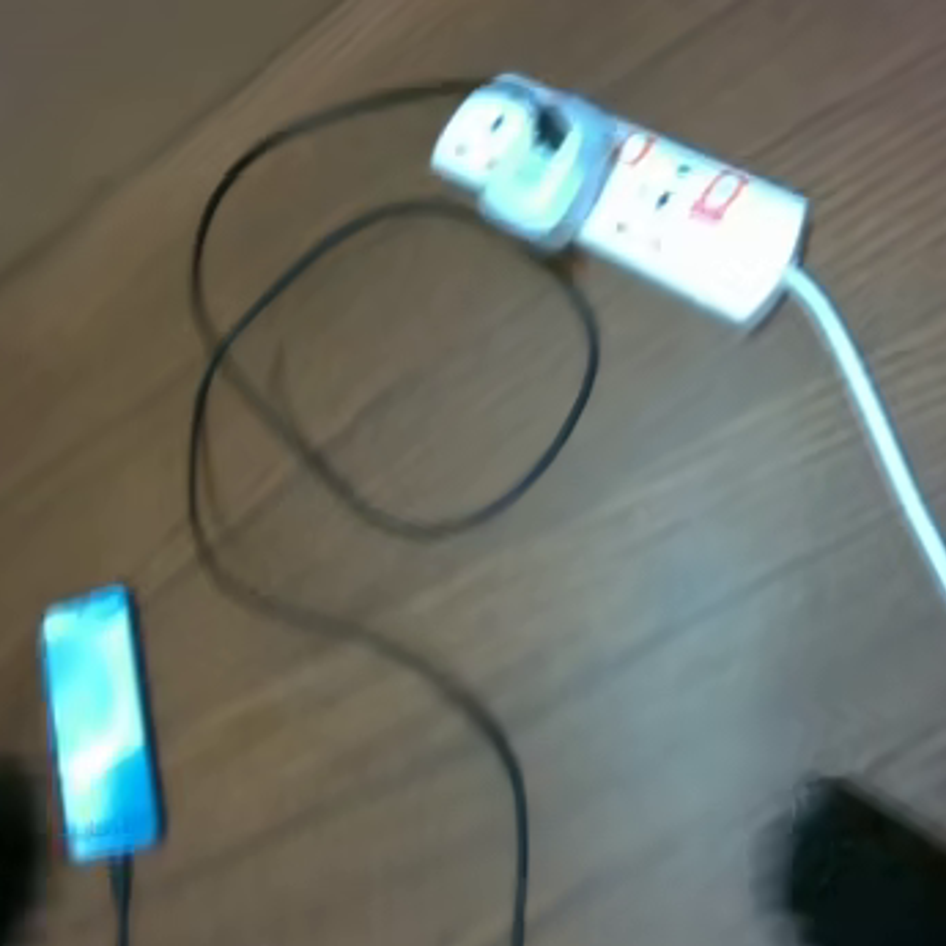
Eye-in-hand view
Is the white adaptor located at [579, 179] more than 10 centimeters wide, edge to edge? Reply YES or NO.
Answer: NO
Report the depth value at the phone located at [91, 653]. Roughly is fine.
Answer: Approximately 57 centimeters.
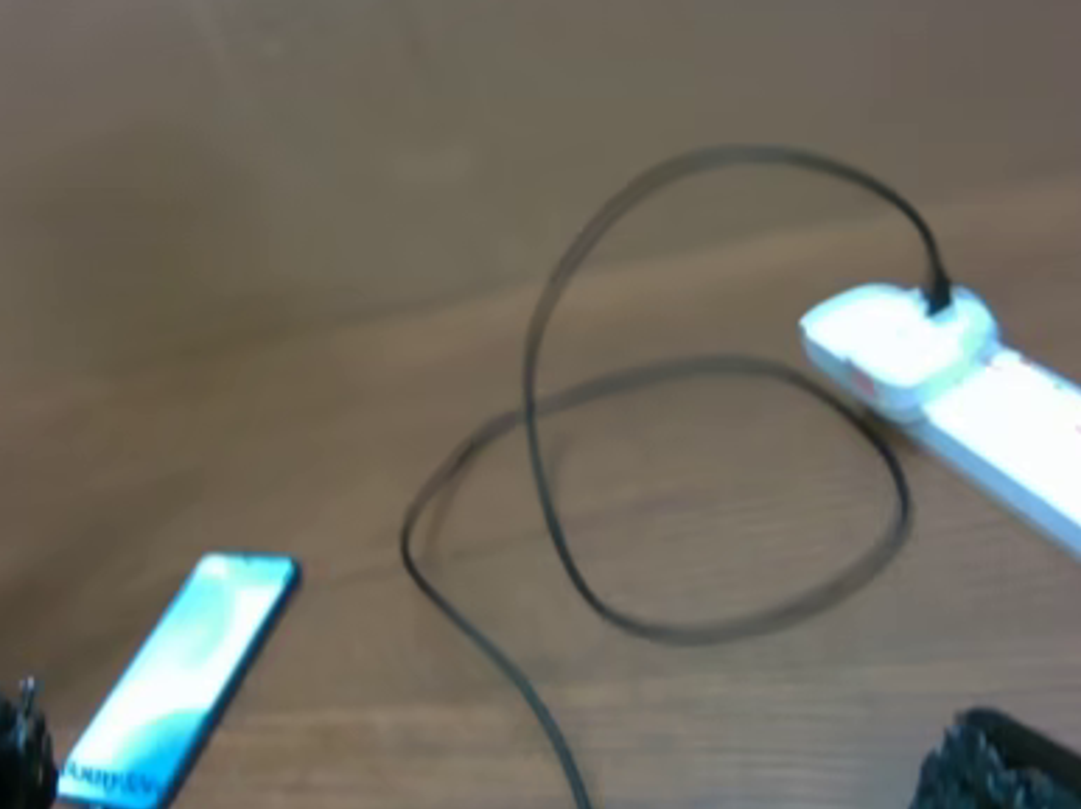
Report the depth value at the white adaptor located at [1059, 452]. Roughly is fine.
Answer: Approximately 40 centimeters.
